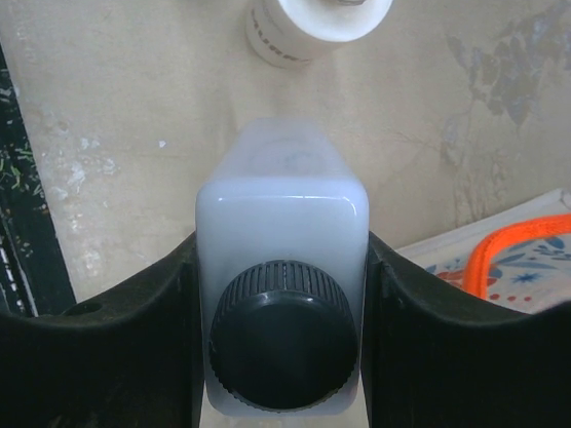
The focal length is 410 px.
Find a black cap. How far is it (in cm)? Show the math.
Position in the image: (282, 345)
Edge pixels: (211, 336), (356, 336)
Size in the image = 356 - 211 = 145 px
Actual size ≈ 3.4 cm
Distance = focal length × actual size / size in the image = 410 × 3.4 / 145 = 9.6 cm
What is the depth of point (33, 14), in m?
0.295
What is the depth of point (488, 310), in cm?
7.0
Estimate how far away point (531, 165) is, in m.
0.406
